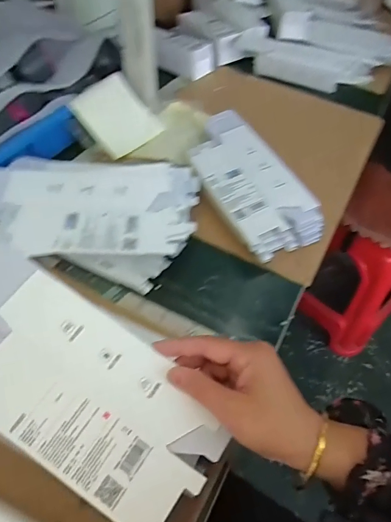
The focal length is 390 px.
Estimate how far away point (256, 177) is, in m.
0.589
